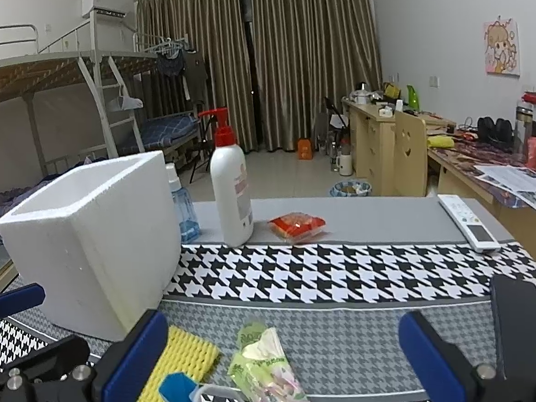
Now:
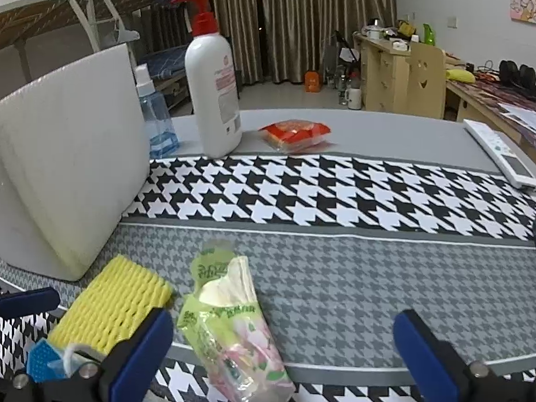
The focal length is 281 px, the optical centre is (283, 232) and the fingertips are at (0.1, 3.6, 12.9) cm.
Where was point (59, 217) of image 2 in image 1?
[125, 297]
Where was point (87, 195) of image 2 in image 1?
[142, 279]
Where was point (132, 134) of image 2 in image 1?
[169, 228]
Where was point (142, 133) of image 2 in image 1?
[176, 227]
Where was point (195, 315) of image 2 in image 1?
[242, 366]
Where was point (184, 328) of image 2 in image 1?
[232, 375]
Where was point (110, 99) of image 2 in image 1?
[155, 202]
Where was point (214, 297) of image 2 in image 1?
[254, 354]
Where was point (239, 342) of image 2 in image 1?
[273, 381]
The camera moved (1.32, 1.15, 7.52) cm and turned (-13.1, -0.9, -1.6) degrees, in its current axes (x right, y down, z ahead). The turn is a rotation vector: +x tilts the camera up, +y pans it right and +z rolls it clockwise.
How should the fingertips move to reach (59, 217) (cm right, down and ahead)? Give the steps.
In image 1: (125, 297)
Lens distortion: too large to triangulate
Depth by eye ≈ 13.8 cm
Right of the camera ≈ -14.4 cm
Down from the camera ≈ -0.9 cm
From the fingertips = (right, down, depth) - fingertips = (-14.4, -0.9, 13.8) - (0.1, 3.6, 12.9) = (-14.5, -4.5, 0.9) cm
Would closing now pinch that exact spot? no
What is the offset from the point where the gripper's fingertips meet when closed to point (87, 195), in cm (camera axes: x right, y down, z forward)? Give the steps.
In image 1: (142, 279)
Lens distortion: too large to triangulate
Depth by eye ≈ 16.5 cm
Right of the camera ≈ -14.1 cm
Down from the camera ≈ -2.6 cm
From the fingertips = (right, down, depth) - fingertips = (-14.1, -2.6, 16.5) - (0.1, 3.6, 12.9) = (-14.2, -6.2, 3.6) cm
Would closing now pinch that exact spot? no
